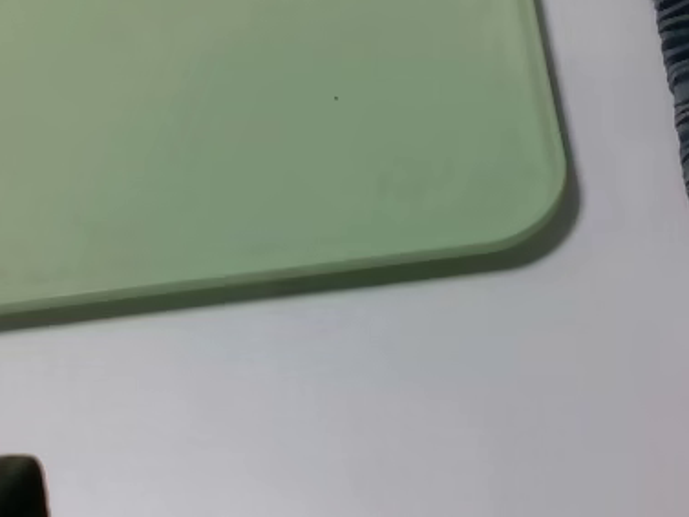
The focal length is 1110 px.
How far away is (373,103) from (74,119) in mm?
124

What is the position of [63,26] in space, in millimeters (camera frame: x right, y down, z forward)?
(-123, -101, 487)

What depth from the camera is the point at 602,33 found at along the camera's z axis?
0.45 metres

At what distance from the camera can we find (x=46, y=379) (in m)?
0.40

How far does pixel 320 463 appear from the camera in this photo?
14.56 inches

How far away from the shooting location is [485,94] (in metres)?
0.44

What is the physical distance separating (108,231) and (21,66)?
0.10 m

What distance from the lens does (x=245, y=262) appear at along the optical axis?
41.3 centimetres

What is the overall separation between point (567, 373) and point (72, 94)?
9.28 inches

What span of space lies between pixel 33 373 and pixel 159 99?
126 mm

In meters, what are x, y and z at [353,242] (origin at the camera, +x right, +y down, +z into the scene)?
(0.003, -0.006, 0.411)

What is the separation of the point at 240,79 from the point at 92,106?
0.06m

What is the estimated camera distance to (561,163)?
16.24 inches

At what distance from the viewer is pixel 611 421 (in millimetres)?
365

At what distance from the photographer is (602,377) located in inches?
14.69

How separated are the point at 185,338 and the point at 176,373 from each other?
1.4 centimetres

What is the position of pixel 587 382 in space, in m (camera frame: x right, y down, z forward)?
(0.081, 0.041, 0.373)

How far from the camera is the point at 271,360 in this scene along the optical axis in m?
0.39
